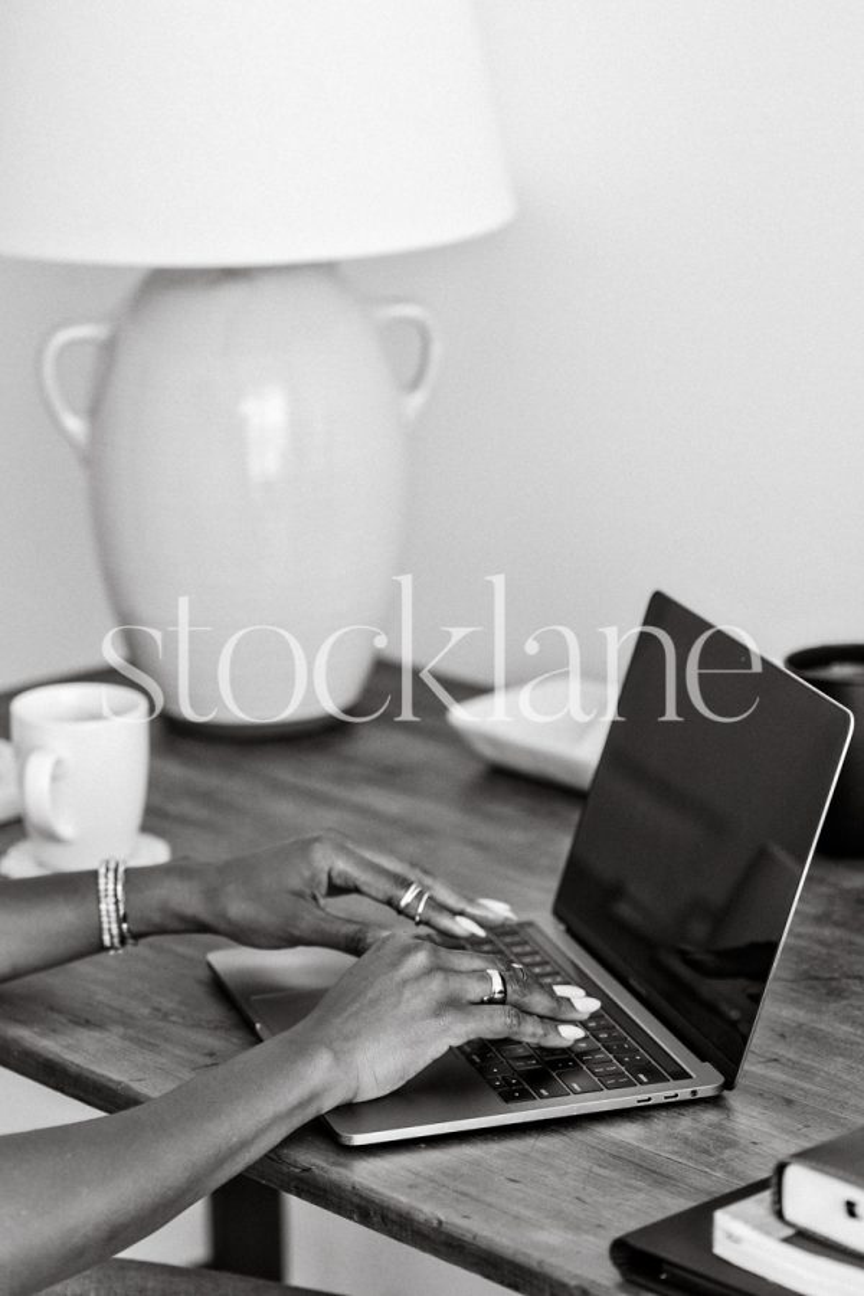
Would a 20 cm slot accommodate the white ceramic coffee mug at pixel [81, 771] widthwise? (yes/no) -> yes
